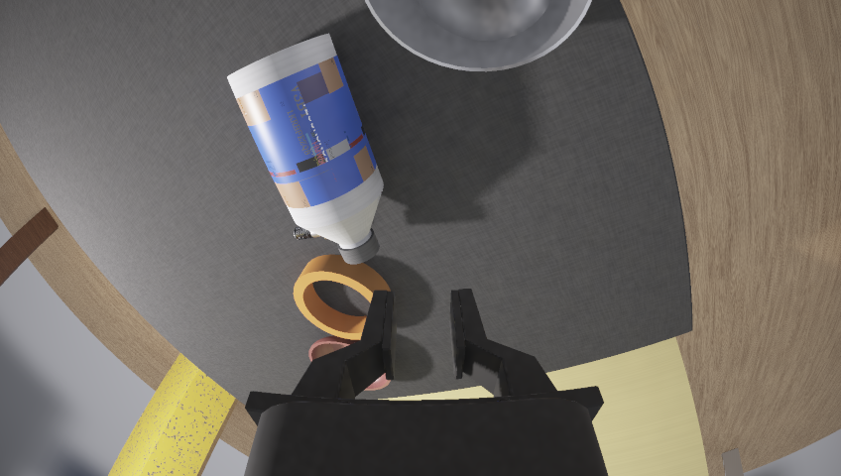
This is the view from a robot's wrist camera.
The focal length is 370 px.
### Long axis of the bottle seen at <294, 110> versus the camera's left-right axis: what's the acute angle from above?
74°

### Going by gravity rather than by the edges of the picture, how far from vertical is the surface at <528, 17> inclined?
90°

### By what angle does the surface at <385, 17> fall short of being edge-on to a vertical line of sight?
1°

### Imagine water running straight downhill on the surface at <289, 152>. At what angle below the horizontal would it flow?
7°

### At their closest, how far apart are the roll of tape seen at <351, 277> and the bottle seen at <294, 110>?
1.5 inches

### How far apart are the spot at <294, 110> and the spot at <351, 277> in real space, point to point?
6.7 inches

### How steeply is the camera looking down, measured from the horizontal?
51°

